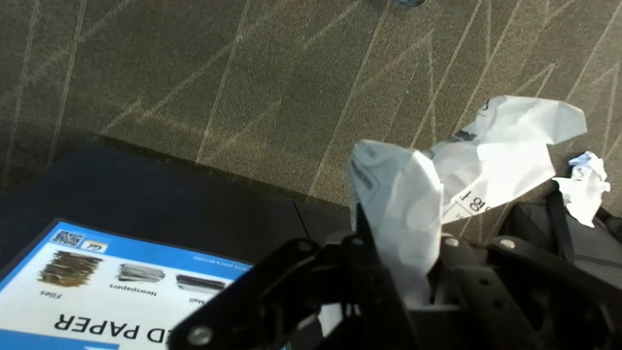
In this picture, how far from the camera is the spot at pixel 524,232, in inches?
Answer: 40.2
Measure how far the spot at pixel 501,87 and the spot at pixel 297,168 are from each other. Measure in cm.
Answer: 59.1
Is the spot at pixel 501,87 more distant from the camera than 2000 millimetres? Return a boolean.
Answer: False
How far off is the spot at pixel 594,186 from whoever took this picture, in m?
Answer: 1.069
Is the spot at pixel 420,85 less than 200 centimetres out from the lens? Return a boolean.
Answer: True
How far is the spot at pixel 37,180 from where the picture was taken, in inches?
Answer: 20.9
